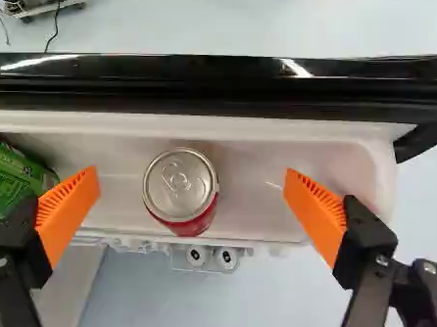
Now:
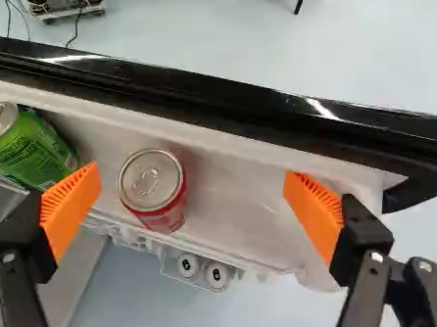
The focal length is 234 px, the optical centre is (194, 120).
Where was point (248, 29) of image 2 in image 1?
[237, 13]
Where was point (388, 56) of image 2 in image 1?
[384, 32]
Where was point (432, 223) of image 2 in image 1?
[436, 204]
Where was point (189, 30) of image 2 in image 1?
[176, 19]
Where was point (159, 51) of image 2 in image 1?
[146, 43]
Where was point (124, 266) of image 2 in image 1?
[126, 273]
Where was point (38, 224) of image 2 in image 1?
on the gripper
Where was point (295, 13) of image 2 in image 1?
out of view
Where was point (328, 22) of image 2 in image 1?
out of view
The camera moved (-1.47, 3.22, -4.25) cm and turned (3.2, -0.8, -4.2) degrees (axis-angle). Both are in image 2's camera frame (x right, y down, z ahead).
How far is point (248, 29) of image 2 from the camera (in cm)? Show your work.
In image 1: (237, 13)
Lens distortion: small
Without the rotation = (237, 13) rotated by (-3.2, 0.8, 4.2) degrees = (246, 32)
Shift in y = 32 - 29 = 3 px, too small to triangulate
Estimated depth ≈ 148.7 cm
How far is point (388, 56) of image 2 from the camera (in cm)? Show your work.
In image 1: (384, 32)
Lens distortion: small
Without the rotation = (384, 32) rotated by (-3.2, 0.8, 4.2) degrees = (392, 60)
Shift in x = 392 - 388 = 4 px, too small to triangulate
Estimated depth ≈ 133.4 cm
